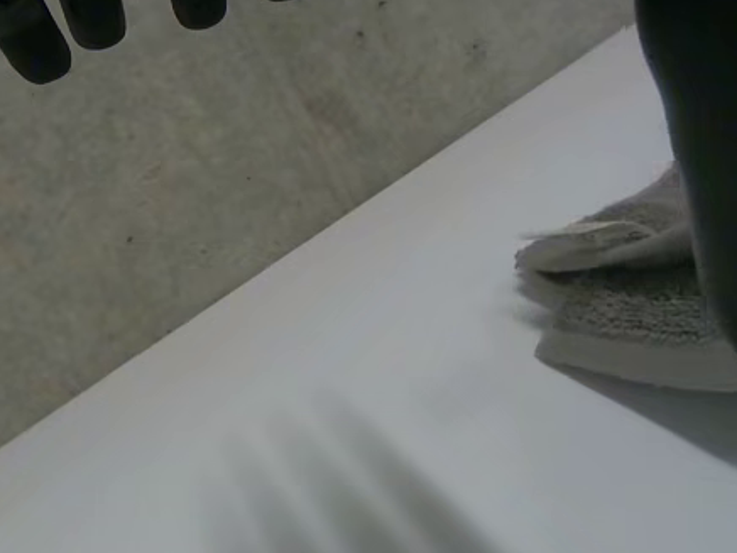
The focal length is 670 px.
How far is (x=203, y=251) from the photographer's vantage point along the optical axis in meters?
0.65

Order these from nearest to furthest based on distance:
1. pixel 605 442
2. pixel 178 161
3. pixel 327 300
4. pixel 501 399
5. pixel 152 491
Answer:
pixel 605 442, pixel 501 399, pixel 152 491, pixel 327 300, pixel 178 161

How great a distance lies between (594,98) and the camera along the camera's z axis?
63.1 cm

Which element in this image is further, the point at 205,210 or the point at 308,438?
the point at 205,210

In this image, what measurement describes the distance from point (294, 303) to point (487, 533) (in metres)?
0.32

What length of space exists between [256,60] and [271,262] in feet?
0.67

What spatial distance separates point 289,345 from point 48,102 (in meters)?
0.33

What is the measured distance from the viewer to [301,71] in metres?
0.66

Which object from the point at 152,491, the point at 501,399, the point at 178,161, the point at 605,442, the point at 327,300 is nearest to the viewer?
the point at 605,442

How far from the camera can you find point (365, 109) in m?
0.70

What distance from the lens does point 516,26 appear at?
752 millimetres

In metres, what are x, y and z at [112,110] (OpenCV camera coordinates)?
(-0.239, -0.155, 0.594)

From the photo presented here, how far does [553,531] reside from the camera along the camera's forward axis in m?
0.23

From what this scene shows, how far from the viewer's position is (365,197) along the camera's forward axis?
713mm

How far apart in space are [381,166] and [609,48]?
296mm

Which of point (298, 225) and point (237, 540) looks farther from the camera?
point (298, 225)

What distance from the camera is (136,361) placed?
626 mm

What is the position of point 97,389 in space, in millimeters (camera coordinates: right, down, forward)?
(-256, 107, 608)

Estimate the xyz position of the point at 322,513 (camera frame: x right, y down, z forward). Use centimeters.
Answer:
(-2.1, 10.4, 29.5)

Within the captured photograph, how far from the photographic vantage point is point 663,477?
23.0cm

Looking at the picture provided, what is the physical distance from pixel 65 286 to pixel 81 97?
0.585ft

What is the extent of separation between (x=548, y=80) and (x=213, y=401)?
54.3cm

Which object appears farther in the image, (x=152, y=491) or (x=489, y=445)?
(x=152, y=491)
